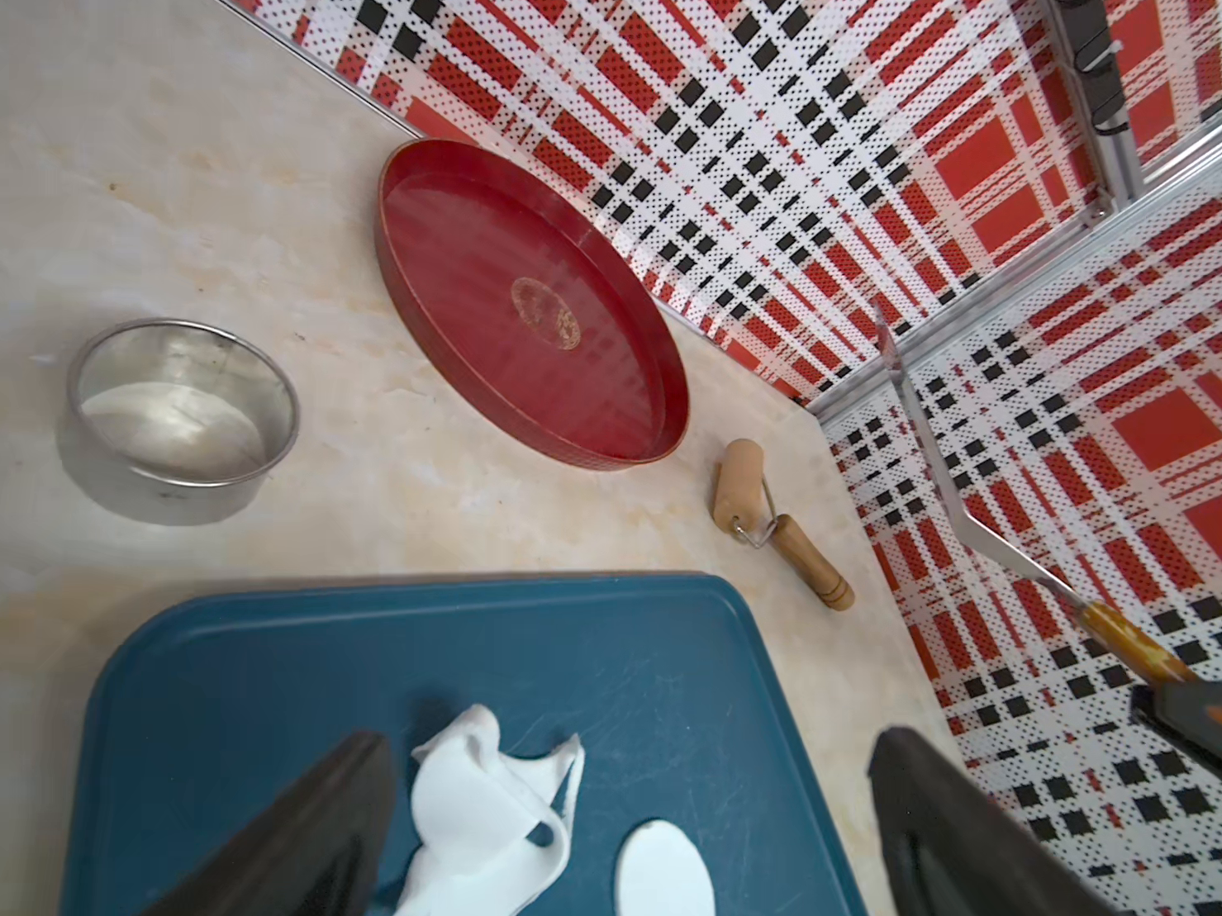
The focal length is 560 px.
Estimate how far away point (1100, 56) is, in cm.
52.2
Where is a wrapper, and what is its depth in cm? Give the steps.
Location: (469, 809)
Endpoints: (415, 823), (570, 846)
Size in the image = sqrt((570 - 415)^2 + (846 - 823)^2) = 157 px
Real size: about 6.6 cm
Depth = focal length * real size / size in the image = 560 * 6.6 / 157 = 23.5 cm
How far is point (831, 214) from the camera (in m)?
0.67
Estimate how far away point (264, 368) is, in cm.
23.3
